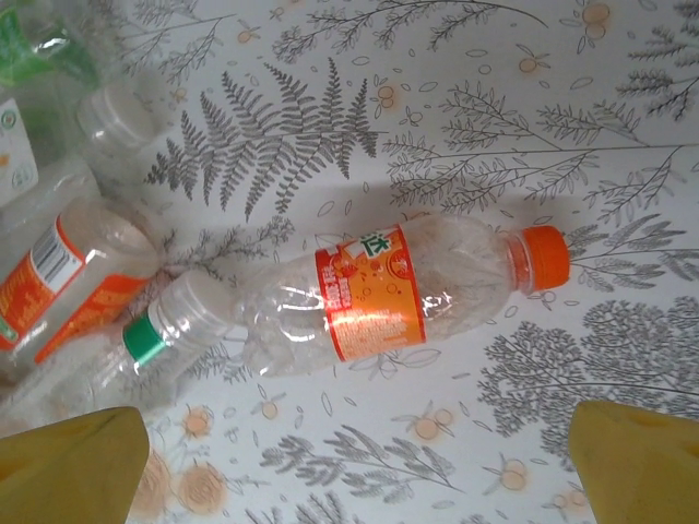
If the gripper drifted off the orange-capped bottle seen at 418,281 and ended up over the green label seen at 144,343, which way did it drift, right or left?
=> Left
Someone faces the lens and wants the orange-capped bottle seen at 418,281. Starting from the green label seen at 144,343, which way should they reach, their left or right?
=> Left
